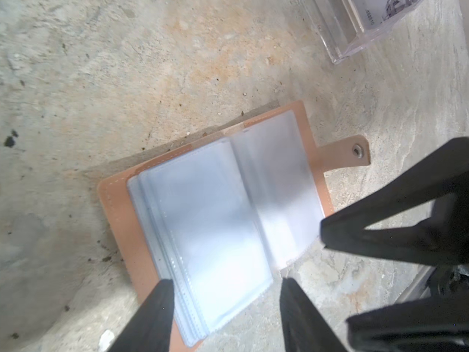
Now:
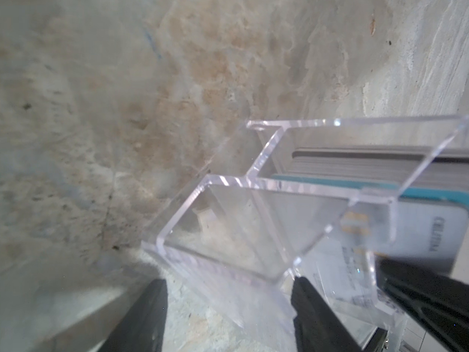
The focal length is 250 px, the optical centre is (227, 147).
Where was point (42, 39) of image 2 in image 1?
out of view
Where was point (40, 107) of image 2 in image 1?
out of view
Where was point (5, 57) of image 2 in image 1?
out of view
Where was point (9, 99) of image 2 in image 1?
out of view
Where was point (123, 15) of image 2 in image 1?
out of view
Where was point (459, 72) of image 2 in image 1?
out of view
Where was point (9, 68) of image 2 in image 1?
out of view
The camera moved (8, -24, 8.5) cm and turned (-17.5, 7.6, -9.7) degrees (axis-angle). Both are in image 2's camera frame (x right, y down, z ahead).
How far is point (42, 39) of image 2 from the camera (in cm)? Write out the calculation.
Match in image 1: out of view, so can't triangulate
Estimated depth ≈ 5.8 cm
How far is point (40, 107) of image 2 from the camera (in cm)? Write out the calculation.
Match in image 1: out of view, so can't triangulate
Estimated depth ≈ 6.1 cm
